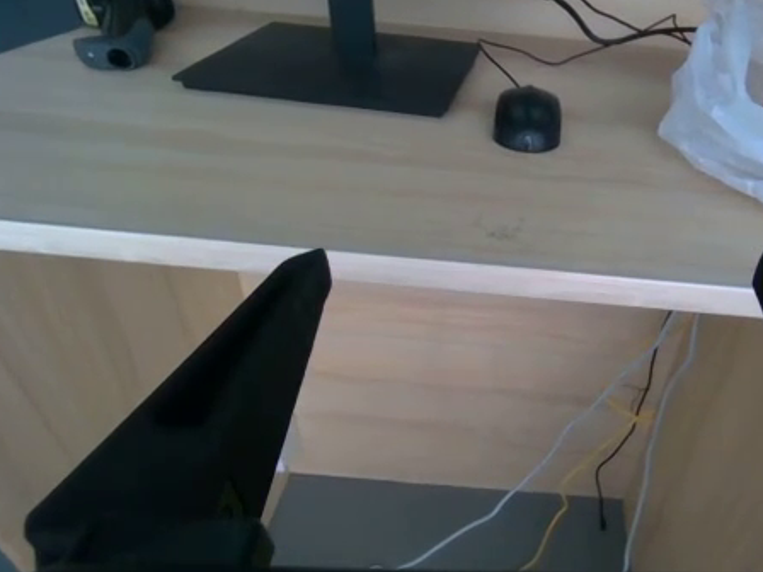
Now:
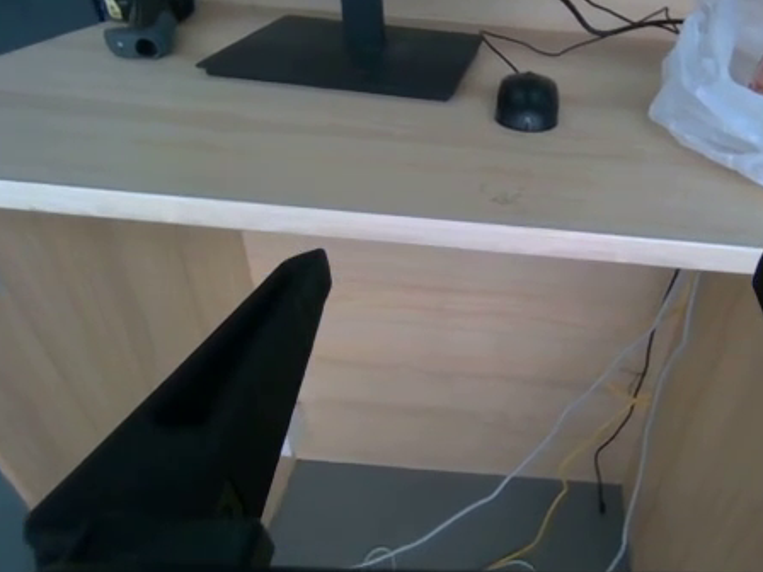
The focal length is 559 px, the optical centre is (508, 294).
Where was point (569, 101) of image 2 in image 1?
[573, 117]
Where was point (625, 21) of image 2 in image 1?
[632, 29]
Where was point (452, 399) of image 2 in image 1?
[449, 413]
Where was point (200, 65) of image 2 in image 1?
[176, 77]
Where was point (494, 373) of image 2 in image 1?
[493, 388]
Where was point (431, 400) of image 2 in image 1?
[428, 415]
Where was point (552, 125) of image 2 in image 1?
[554, 145]
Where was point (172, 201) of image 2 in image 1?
[133, 239]
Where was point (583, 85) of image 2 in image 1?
[587, 99]
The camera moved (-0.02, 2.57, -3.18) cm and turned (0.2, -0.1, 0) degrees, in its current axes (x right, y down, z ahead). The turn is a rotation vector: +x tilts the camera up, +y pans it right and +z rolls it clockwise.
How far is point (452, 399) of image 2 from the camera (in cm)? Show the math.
Match in image 1: (449, 413)
Lens distortion: small
Without the rotation = (449, 413) rotated by (-0.2, 0.1, 0) degrees = (450, 415)
Parallax in y = 415 - 399 = 16 px
Pixels from centre = 415 - 294 = 121 px
Depth = (focal length × move down - pixels from centre × move ahead) / parallax = (559 × 2.57 - 121 × (-3.18)) / 16 = (1436.63 - (-384.78)) / 16 = 1821.41 / 16 = 113.8 cm
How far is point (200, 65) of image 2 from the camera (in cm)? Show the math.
Match in image 1: (176, 77)
Lens distortion: small
Without the rotation = (176, 77) rotated by (-0.2, 0.1, 0) degrees = (178, 79)
Parallax in x = 178 - 200 = -22 px
Pixels from centre = 178 - 508 = -330 px
Depth = (focal length × move right - pixels from centre × move ahead) / parallax = (559 × (-0.02) - (-330) × (-3.18)) / (-22) = (-11.18 - 1049.4) / (-22) = -1060.58 / (-22) = 48.2 cm
